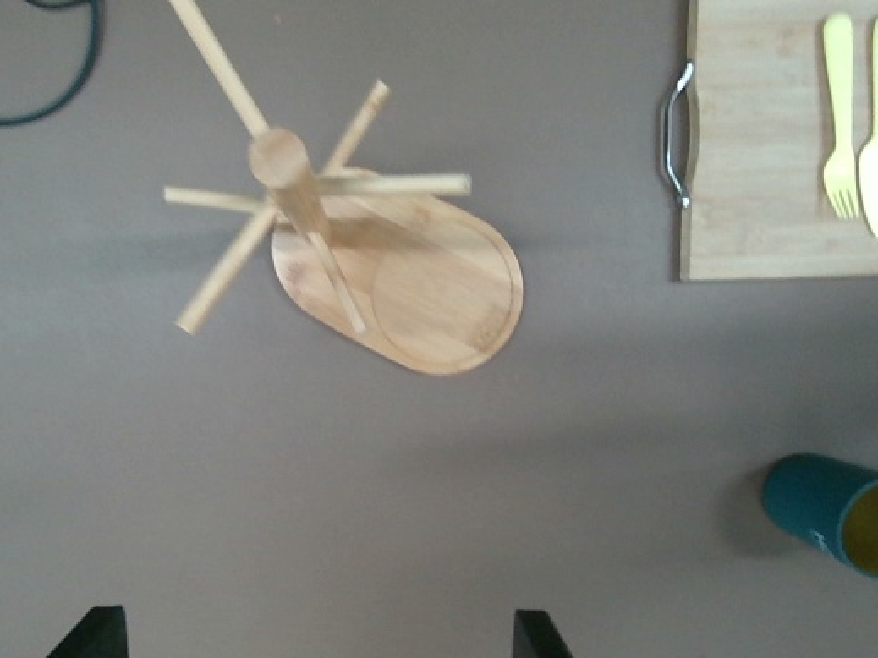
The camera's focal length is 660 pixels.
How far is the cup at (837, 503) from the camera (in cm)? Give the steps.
True size ≈ 7.5 cm
Edges: (823, 553), (848, 465)
Size in the image = √((848 − 823)² + (553 − 465)²) = 91 px
Distance from the camera = focal length × true size / size in the image = 660 × 7.5 / 91 = 54.4 cm
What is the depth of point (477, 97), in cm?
54.5
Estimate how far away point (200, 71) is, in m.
0.54
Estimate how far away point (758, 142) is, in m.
0.54
